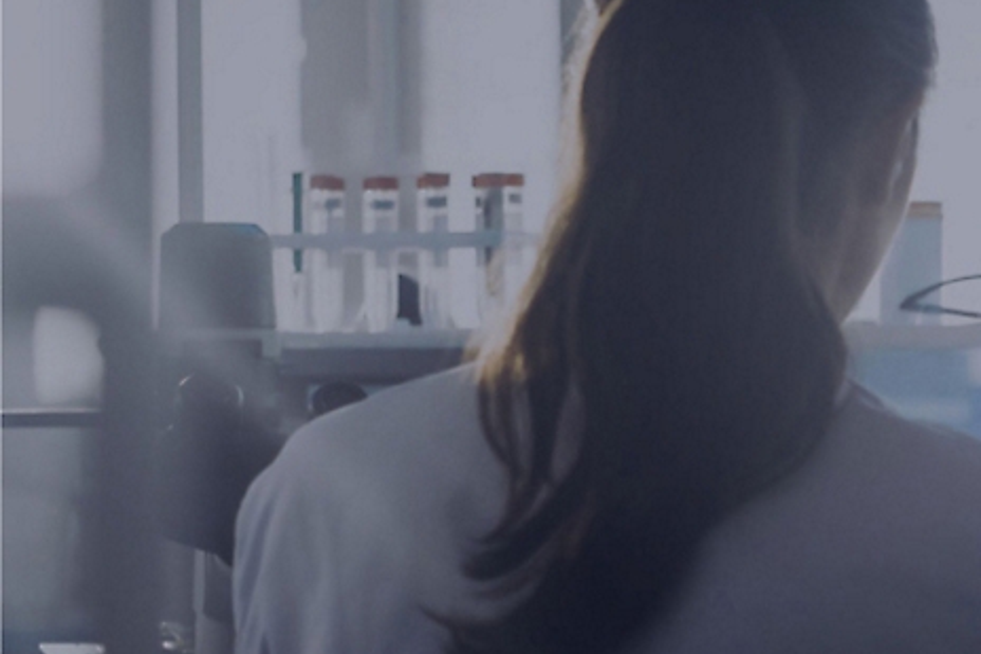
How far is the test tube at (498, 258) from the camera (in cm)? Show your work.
Edges: (496, 172), (499, 324)
Actual size ~ 12.5 cm
Size in pixels = sqrt((499 - 496)**2 + (324 - 172)**2) = 152 px
Focal length ~ 4930 px
Depth = focal length * actual size / size in pixels = 4930 * 12.5 / 152 = 405.4 cm
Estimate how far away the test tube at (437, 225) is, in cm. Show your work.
Edges: (432, 172), (433, 327)
Actual size ~ 12.8 cm
Size in pixels = sqrt((433 - 432)**2 + (327 - 172)**2) = 155 px
Depth = focal length * actual size / size in pixels = 4930 * 12.8 / 155 = 407.1 cm
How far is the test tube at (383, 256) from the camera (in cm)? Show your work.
Edges: (377, 175), (372, 332)
Actual size ~ 13.0 cm
Size in pixels = sqrt((377 - 372)**2 + (332 - 175)**2) = 157 px
Depth = focal length * actual size / size in pixels = 4930 * 13.0 / 157 = 408.2 cm
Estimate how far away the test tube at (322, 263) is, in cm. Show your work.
Edges: (324, 173), (324, 333)
Actual size ~ 13.3 cm
Size in pixels = 333 - 173 = 160 px
Depth = focal length * actual size / size in pixels = 4930 * 13.3 / 160 = 409.8 cm
